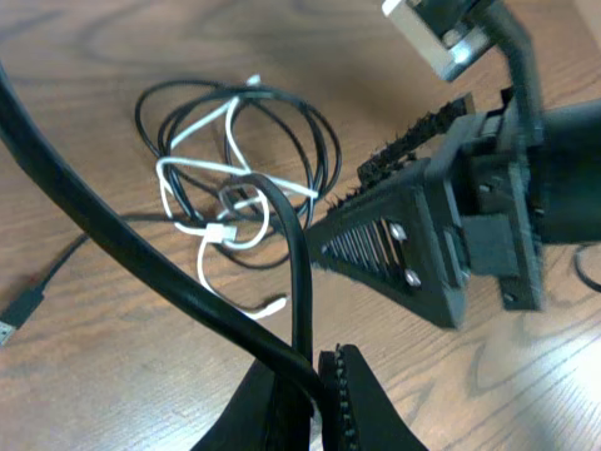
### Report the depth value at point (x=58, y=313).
approximately 31.2 cm

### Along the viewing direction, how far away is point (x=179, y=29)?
approximately 40.9 cm

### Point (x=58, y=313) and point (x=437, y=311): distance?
approximately 28.7 cm

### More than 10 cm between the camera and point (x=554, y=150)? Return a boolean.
true

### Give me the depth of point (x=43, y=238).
approximately 32.1 cm

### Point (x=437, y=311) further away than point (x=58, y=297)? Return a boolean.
false

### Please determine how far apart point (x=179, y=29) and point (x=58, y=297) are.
approximately 27.6 cm

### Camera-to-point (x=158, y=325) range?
approximately 33.5 cm

